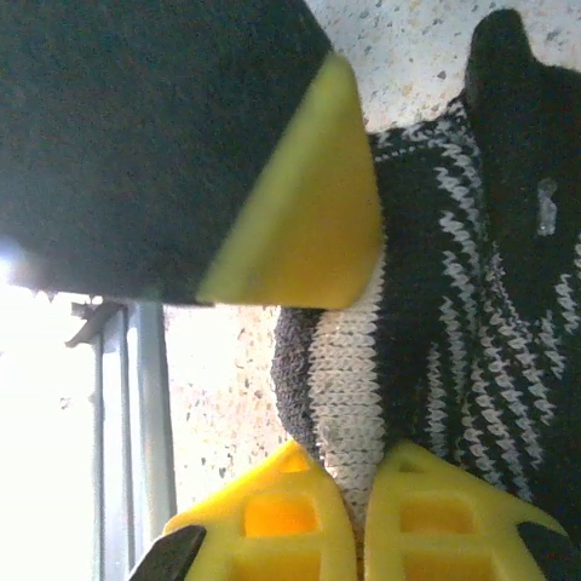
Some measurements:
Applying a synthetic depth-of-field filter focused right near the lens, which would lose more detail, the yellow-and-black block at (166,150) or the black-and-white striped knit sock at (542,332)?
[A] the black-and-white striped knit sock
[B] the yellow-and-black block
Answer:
[A] the black-and-white striped knit sock
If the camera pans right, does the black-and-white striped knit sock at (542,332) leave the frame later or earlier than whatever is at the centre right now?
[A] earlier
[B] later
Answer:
[B] later
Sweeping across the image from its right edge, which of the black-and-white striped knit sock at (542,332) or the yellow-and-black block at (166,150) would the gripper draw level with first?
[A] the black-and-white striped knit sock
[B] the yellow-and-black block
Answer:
[A] the black-and-white striped knit sock
